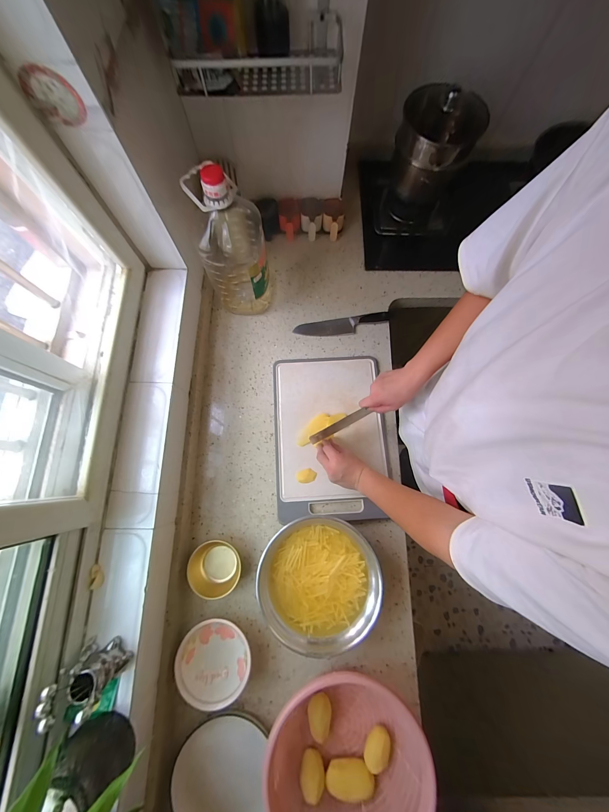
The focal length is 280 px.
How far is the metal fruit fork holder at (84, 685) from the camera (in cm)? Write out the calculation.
Edge pixels: (124, 642), (37, 733)
Actual size parallel to the image plane ≈ 19.7 cm
Size in pixels = √((124 − 37)² + (733 − 642)²) = 126 px
Distance = focal length × actual size / size in pixels = 280 × 19.7 / 126 = 43.8 cm
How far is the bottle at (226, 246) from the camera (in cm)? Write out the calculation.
Edge pixels: (208, 159), (251, 315)
Actual size parallel to the image plane ≈ 38.8 cm
Size in pixels = √((251 − 208)² + (315 − 159)²) = 162 px
Distance = focal length × actual size / size in pixels = 280 × 38.8 / 162 = 67.1 cm
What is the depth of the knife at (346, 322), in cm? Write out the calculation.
Edge pixels: (293, 333), (389, 318)
Actual size parallel to the image plane ≈ 27.9 cm
Size in pixels = √((389 − 293)² + (333 − 318)²) = 97 px
Distance = focal length × actual size / size in pixels = 280 × 27.9 / 97 = 80.5 cm
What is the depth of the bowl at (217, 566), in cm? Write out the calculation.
Edge pixels: (214, 539), (213, 599)
Actual size parallel to the image plane ≈ 13.7 cm
Size in pixels = √((214 − 213)² + (599 − 539)²) = 60 px
Distance = focal length × actual size / size in pixels = 280 × 13.7 / 60 = 63.9 cm
